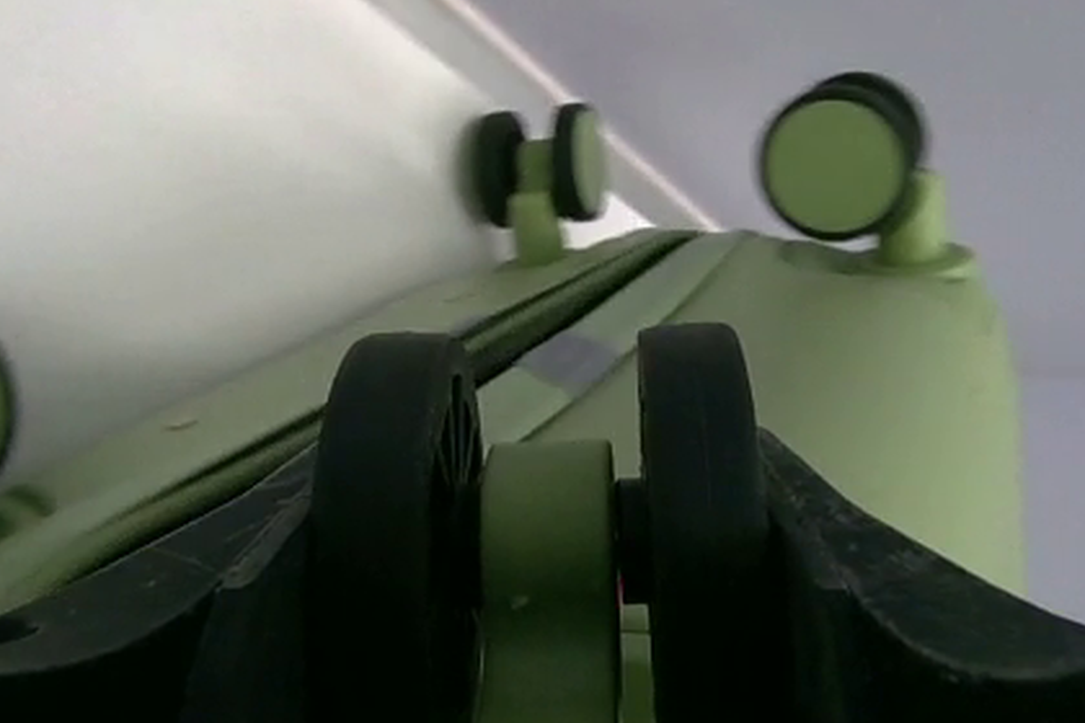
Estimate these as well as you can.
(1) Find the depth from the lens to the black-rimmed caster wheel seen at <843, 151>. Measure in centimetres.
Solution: 33.3 cm
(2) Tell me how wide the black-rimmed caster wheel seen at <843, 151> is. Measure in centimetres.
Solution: 5.0 cm
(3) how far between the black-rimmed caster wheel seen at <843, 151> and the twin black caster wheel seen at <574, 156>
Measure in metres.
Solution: 0.121 m
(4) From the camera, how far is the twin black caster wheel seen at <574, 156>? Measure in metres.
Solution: 0.413 m
